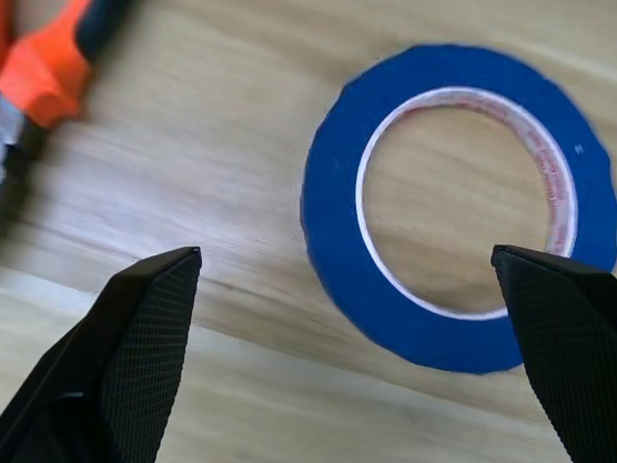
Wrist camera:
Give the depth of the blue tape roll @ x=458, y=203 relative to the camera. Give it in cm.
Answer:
16.9
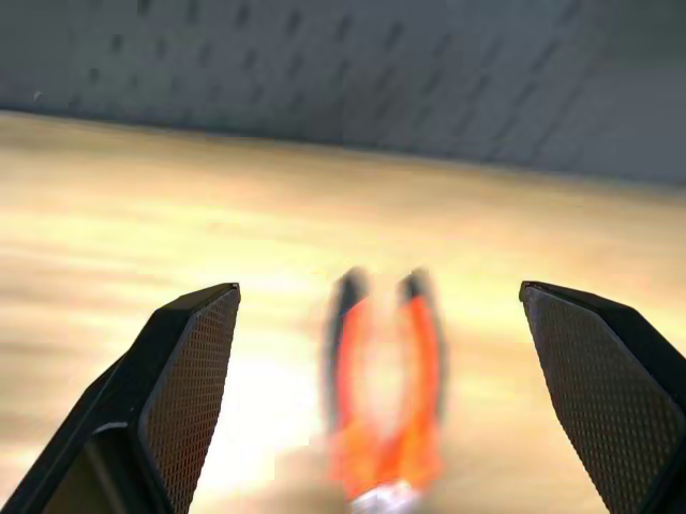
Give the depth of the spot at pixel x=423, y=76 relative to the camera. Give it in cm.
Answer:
25.4
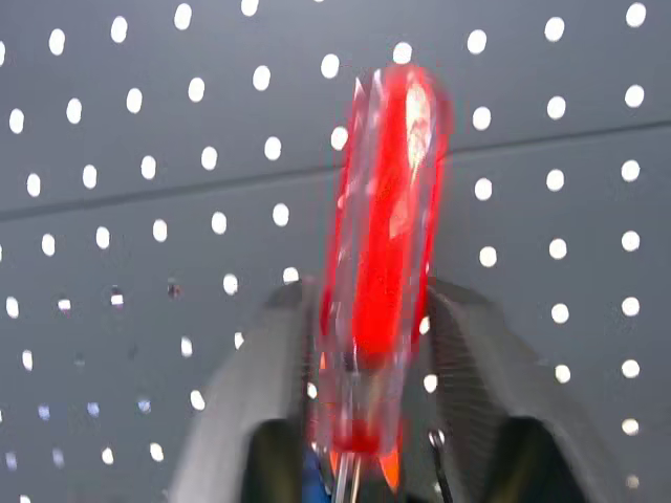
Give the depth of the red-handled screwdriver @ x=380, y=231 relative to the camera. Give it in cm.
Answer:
8.2
